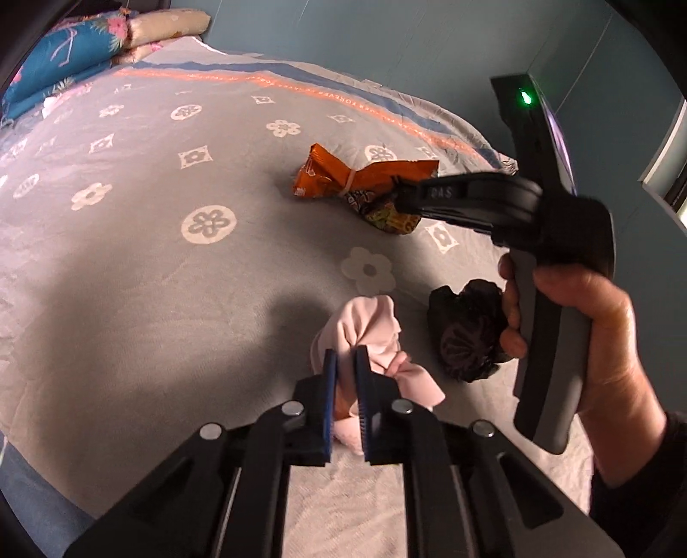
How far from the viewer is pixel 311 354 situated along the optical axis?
5.54 inches

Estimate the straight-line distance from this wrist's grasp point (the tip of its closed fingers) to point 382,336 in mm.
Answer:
23

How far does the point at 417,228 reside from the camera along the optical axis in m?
0.265

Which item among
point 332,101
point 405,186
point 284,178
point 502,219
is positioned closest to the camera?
point 502,219

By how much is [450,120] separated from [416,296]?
596 mm

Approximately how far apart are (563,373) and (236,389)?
6.84 inches

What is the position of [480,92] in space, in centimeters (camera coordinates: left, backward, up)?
(-72.3, -95.4, 105.4)

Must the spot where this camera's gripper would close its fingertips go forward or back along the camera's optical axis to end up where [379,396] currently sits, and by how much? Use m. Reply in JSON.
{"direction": "back", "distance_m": 0.042}

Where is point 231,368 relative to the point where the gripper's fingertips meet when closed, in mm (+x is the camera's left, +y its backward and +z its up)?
(61, -1, -7)

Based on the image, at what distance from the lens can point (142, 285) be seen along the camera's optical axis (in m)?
0.136

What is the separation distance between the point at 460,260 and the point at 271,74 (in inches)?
21.12

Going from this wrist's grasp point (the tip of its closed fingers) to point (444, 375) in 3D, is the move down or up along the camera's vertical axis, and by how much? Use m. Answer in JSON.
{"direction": "down", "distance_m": 0.026}

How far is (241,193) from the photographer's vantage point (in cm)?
21.3

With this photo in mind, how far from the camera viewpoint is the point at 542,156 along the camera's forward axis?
8.6cm

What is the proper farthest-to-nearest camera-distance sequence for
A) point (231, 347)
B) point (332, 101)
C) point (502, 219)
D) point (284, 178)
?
point (332, 101), point (284, 178), point (231, 347), point (502, 219)

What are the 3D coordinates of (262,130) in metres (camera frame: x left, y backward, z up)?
(0.102, -0.276, 0.204)

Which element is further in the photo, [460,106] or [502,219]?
[460,106]

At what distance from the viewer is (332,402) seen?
0.285 feet

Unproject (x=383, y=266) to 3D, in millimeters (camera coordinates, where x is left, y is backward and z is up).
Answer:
(-33, -216, 21)

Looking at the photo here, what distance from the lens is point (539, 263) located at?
0.107 metres

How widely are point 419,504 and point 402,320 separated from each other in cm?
15.4

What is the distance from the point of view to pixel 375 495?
0.368 ft

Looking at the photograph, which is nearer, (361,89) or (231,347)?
(231,347)

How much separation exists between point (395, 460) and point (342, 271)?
149mm

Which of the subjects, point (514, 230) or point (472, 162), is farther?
point (472, 162)

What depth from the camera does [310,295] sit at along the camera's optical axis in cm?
17.8
